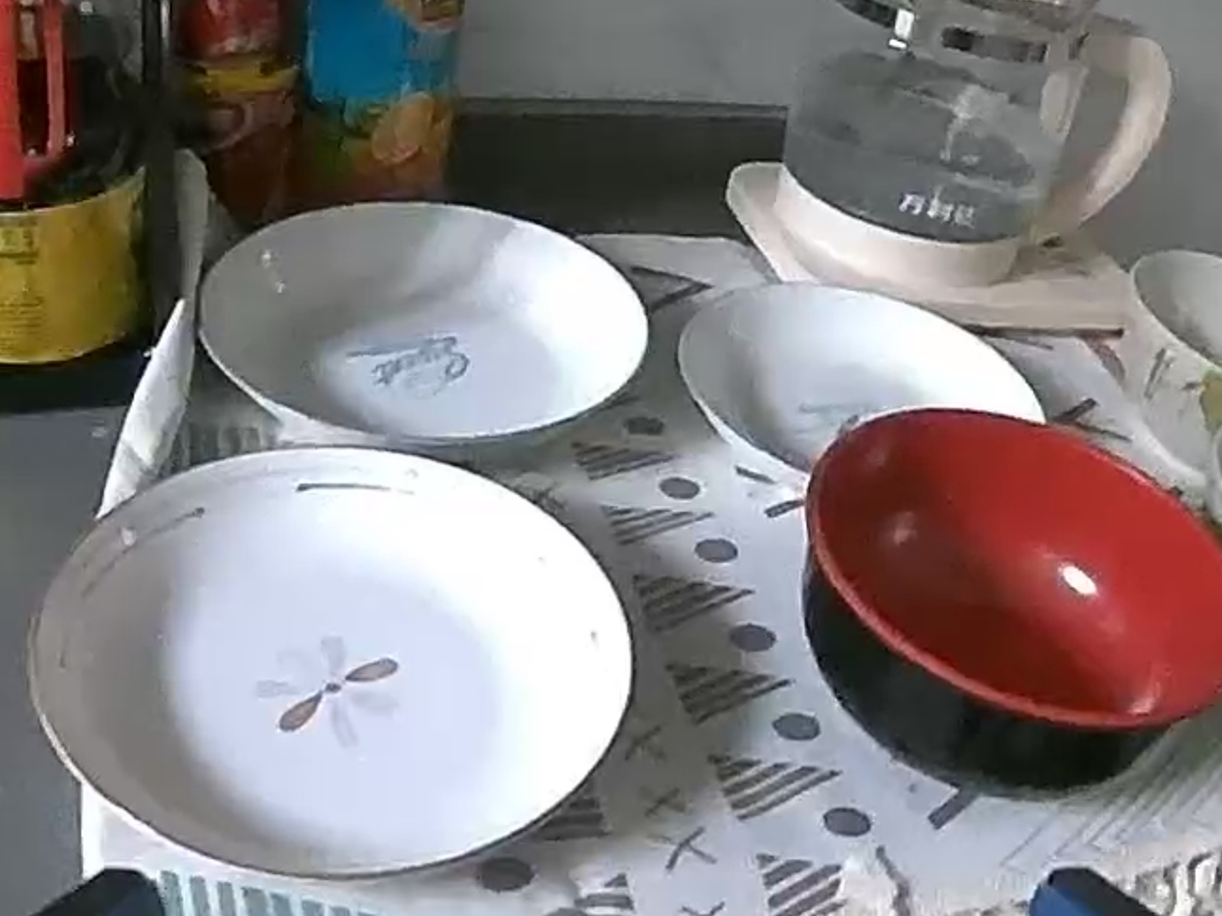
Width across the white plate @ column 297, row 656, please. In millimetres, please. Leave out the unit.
203

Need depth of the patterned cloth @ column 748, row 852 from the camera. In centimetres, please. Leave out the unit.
46

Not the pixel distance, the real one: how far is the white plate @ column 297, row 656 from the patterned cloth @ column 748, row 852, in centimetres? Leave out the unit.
17

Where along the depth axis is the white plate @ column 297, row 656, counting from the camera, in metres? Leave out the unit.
0.49

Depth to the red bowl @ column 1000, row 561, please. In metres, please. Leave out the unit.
0.55

